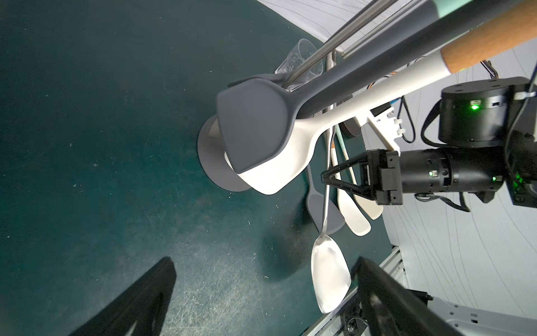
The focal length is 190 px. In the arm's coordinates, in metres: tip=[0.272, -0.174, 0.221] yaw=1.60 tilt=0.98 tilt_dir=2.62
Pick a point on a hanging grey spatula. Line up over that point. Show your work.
Hanging grey spatula: at (249, 128)
Going straight down, the gripper lands at: (170, 244)
Offset right in the image ≈ 0.035 m
Offset up in the image ≈ 0.117 m
Image right, in the arm's axes = (cos(yaw), sin(yaw)) = (cos(1.60), sin(1.60)) = (-0.029, 1.000)
Image up, in the arm's axes = (-sin(yaw), cos(yaw)) = (-1.000, -0.029)
Move = offset right × image right + offset up × image up = 0.035 × (-0.029, 1.000) + 0.117 × (-1.000, -0.029) = (-0.118, 0.032) m
Goal = tip + move = (0.272, -0.174) + (-0.118, 0.032) = (0.154, -0.142) m
Distance to move = √((-0.118)² + 0.032²) = 0.122 m
Lined up to begin with (within 0.02 m)? 0.122 ≥ 0.02, so no
